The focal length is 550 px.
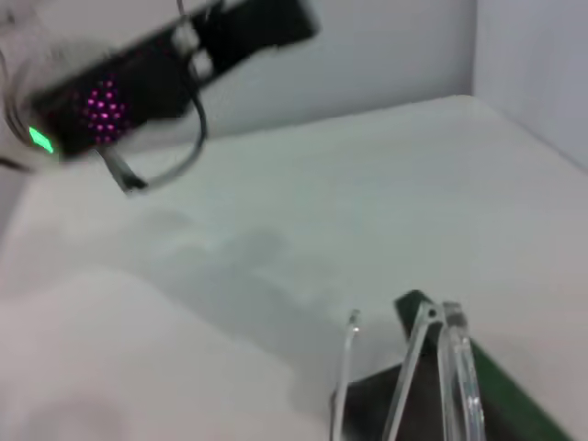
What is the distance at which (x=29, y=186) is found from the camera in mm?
634

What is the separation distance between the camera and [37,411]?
0.37m

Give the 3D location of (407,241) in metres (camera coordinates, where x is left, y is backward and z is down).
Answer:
(-0.095, -0.493, 0.017)

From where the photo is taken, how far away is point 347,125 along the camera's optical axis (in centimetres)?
70.9

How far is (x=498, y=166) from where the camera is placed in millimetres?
586

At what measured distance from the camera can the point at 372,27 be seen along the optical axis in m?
0.68

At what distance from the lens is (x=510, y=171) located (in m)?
0.58

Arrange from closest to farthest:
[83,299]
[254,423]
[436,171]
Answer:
1. [254,423]
2. [83,299]
3. [436,171]

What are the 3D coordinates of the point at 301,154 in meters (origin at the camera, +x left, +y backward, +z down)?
(-0.002, -0.650, -0.079)

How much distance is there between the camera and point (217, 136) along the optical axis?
0.71 metres

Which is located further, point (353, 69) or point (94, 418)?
point (353, 69)

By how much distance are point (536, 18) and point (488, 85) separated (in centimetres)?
12.7

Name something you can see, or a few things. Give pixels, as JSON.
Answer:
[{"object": "green case", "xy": [501, 400]}]

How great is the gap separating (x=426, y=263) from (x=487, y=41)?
0.36m

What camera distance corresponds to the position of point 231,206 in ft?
1.85

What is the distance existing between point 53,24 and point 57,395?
1.324 feet

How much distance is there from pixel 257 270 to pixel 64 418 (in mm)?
182

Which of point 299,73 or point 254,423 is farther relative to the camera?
point 299,73
